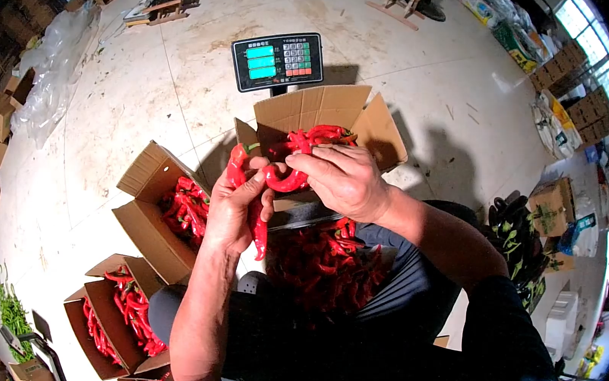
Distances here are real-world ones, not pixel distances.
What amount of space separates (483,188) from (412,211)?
3.070 feet

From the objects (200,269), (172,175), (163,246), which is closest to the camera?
(200,269)

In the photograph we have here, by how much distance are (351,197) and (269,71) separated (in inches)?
18.56

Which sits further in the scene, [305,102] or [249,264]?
[249,264]

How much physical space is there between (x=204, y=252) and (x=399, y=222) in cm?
26.0

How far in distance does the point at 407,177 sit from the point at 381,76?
490 mm

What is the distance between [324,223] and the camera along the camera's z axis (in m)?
0.749

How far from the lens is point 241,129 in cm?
46.2

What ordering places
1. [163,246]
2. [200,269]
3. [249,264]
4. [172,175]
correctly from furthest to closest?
[249,264] → [172,175] → [163,246] → [200,269]

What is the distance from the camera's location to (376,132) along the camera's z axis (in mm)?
553

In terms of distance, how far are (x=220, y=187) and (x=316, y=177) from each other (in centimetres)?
13.4

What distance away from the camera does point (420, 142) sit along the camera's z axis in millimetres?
887

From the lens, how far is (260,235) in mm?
325

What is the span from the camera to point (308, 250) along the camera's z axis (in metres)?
0.674

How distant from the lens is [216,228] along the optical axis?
0.902 ft

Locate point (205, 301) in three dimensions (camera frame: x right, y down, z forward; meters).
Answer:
(-0.135, 0.151, 0.272)

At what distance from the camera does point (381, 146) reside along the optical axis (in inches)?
23.61

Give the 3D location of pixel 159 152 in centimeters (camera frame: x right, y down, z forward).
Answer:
(-39.7, -11.0, 54.5)

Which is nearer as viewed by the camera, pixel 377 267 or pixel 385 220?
pixel 385 220

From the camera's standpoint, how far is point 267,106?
0.477m

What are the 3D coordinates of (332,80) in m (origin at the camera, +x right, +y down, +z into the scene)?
(0.125, -0.479, 0.935)

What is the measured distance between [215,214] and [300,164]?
0.123 meters
